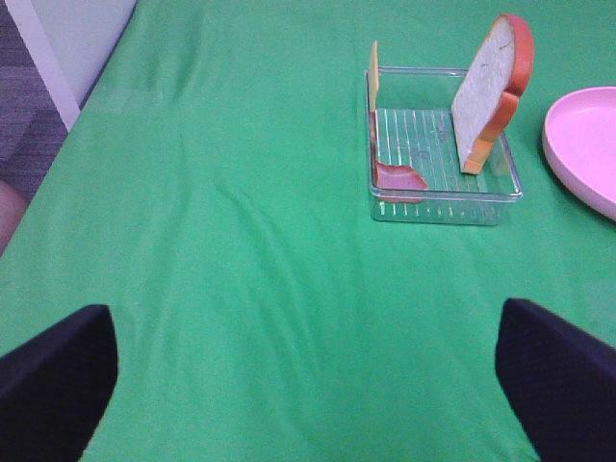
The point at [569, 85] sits twenty-four inches from the camera.
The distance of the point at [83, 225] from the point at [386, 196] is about eleven inches.
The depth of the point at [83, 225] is eighteen inches.
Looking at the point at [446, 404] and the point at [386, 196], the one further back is the point at [386, 196].
